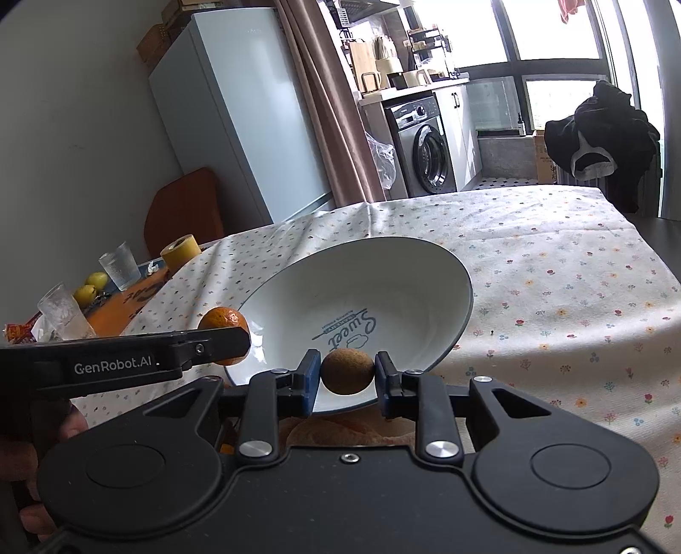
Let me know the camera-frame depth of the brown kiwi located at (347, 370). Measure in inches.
5.0 inches

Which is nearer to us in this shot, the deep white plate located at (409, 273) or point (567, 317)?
Point (567, 317)

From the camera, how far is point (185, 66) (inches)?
32.7 inches

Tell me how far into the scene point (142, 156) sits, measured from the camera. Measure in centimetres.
110.0 centimetres

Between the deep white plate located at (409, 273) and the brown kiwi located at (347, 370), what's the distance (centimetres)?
17.0 centimetres

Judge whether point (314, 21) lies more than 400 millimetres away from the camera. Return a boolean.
True

